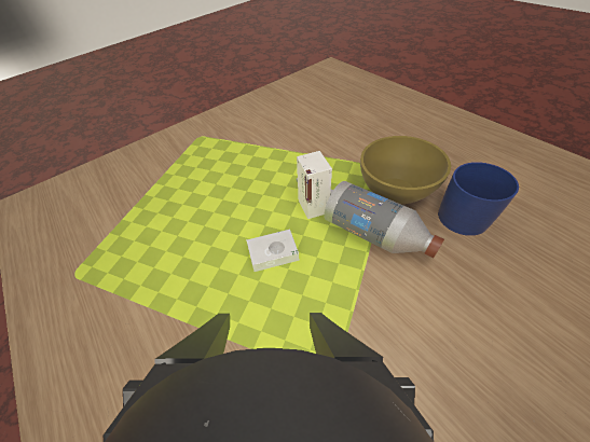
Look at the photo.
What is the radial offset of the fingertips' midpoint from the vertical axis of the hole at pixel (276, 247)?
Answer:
203 mm.
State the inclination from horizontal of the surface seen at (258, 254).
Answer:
0 degrees.
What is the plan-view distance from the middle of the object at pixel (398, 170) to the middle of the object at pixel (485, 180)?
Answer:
114 mm.
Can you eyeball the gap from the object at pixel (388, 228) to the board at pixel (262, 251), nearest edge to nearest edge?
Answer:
58 mm.
